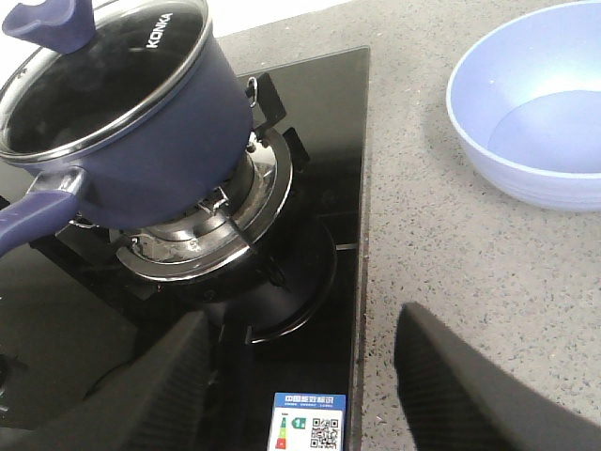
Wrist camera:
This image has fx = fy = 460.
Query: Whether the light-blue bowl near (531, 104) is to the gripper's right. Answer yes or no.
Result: yes
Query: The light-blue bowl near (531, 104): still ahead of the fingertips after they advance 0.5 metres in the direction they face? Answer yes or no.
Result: no
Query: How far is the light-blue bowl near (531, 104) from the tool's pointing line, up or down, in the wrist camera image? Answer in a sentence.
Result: Relative to where the jaws point in the wrist view, the light-blue bowl near (531, 104) is 0.028 metres up.
